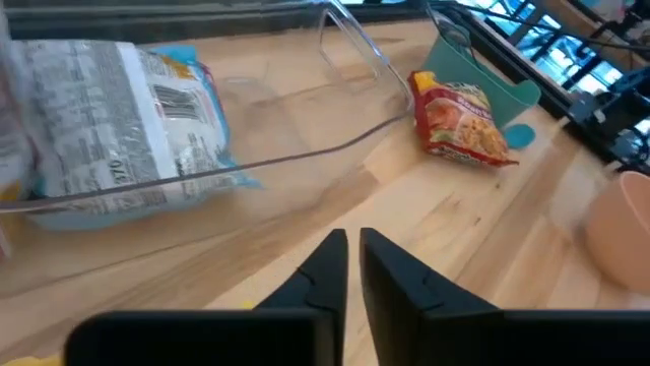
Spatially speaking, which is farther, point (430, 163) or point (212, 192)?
point (430, 163)

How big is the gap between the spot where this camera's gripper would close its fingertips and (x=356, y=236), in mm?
152

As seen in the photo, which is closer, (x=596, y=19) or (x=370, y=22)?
(x=370, y=22)

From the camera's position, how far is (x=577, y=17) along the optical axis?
149.0cm

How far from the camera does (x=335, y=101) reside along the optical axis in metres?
0.354

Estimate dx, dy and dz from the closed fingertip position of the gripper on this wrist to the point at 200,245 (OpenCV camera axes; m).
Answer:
(-0.090, 0.018, 0.097)

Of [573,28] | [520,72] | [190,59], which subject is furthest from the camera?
[573,28]

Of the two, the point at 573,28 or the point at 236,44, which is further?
the point at 573,28

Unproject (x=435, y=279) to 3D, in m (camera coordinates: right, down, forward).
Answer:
(0.023, 0.020, 0.070)

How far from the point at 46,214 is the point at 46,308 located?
0.047m

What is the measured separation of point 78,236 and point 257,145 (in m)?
0.138

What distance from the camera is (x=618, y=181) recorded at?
0.350 meters

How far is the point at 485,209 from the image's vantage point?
34.7cm

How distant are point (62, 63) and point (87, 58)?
0.013 m

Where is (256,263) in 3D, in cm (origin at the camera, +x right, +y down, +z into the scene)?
(-4.6, 5.1, 21.5)

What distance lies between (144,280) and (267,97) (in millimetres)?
195

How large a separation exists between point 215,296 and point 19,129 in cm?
12.5

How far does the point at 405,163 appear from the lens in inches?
13.34

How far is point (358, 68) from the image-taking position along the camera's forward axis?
41.1 centimetres

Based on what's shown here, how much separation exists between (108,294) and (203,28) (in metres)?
0.263

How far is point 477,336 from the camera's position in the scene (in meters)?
0.040

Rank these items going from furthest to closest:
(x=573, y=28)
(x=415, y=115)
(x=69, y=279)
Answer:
(x=573, y=28) → (x=415, y=115) → (x=69, y=279)

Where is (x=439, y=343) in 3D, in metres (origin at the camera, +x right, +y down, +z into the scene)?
(0.017, 0.024, 0.050)

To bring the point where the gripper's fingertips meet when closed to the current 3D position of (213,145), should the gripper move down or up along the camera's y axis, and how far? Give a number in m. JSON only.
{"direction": "up", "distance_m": 0.044}

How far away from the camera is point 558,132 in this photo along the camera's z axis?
1.808 ft

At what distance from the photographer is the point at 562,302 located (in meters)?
0.310

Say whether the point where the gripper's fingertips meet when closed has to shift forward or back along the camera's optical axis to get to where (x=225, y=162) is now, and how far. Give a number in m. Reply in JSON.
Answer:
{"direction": "forward", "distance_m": 0.096}
